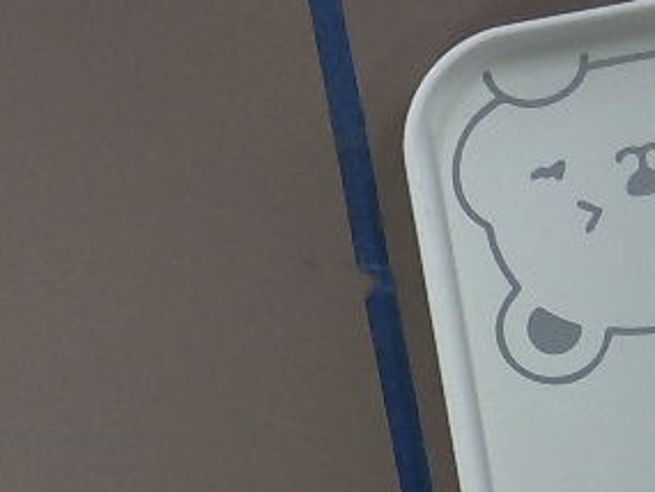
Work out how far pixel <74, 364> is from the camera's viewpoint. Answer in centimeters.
33.7 cm.
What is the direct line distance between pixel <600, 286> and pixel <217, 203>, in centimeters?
12.2 cm.
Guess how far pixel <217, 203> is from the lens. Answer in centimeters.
33.7 cm.
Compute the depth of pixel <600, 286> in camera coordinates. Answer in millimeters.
342 mm.
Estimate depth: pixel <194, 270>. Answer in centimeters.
33.7 cm.
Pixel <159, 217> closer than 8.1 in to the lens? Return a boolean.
False
